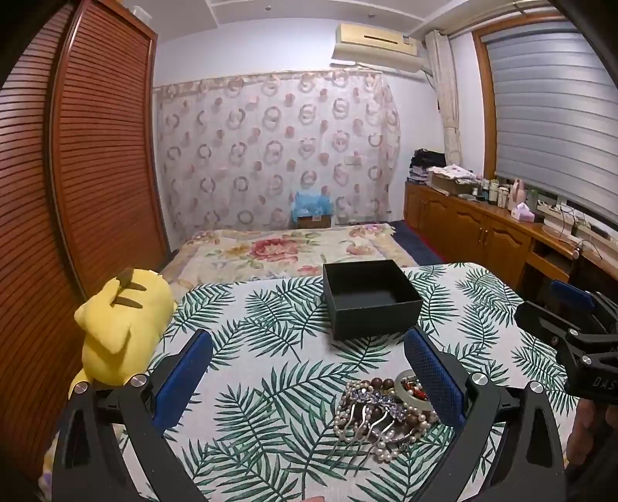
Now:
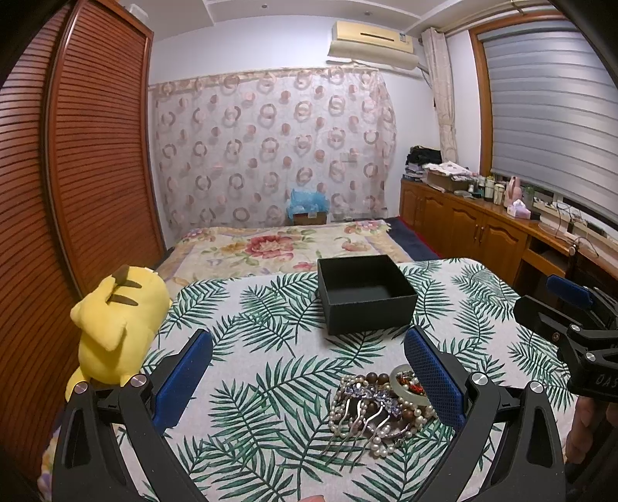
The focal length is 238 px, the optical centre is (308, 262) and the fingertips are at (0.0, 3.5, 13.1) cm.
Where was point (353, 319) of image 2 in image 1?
[359, 324]
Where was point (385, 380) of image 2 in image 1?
[390, 385]
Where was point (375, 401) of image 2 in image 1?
[380, 407]
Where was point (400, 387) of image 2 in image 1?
[405, 393]
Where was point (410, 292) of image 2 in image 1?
[415, 297]
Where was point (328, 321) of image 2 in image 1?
[334, 326]
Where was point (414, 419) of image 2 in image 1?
[418, 424]
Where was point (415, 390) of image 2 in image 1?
[419, 395]
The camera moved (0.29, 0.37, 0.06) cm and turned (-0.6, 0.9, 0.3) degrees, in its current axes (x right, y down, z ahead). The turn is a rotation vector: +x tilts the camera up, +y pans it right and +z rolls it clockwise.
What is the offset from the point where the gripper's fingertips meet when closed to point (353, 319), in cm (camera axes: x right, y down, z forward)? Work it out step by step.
In image 1: (359, 324)
Lens distortion: small
Without the rotation = (359, 324) rotated by (0.6, -0.9, -0.3) degrees = (355, 321)
Disparity in x = 355 - 353 = 2 px, too small to triangulate
Depth ≈ 30.9 cm
Right of the camera ≈ 6.0 cm
Down from the camera ≈ 7.5 cm
From the fingertips = (right, down, depth) - fingertips = (6.0, 7.5, 30.9) - (0.0, 3.5, 13.1) = (6.0, 4.0, 17.8) cm
Between the fingers? no
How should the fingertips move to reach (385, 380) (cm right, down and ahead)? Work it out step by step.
In image 1: (390, 385)
Lens distortion: too large to triangulate
Depth ≈ 23.9 cm
Right of the camera ≈ 8.8 cm
Down from the camera ≈ 13.5 cm
From the fingertips = (right, down, depth) - fingertips = (8.8, 13.5, 23.9) - (0.0, 3.5, 13.1) = (8.8, 10.0, 10.8) cm
Between the fingers? no
